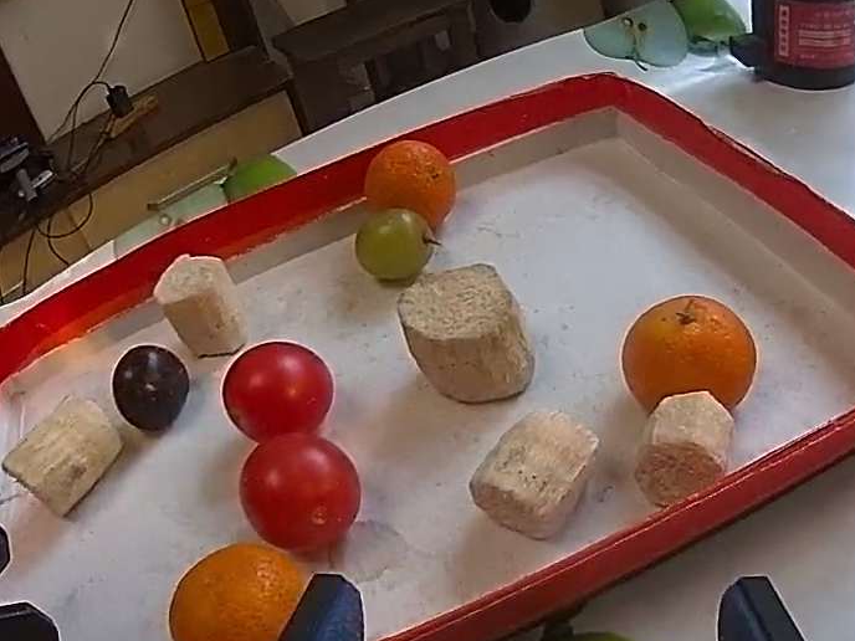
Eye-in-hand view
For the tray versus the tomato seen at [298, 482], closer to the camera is the tomato.
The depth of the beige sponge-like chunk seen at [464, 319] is eight inches.
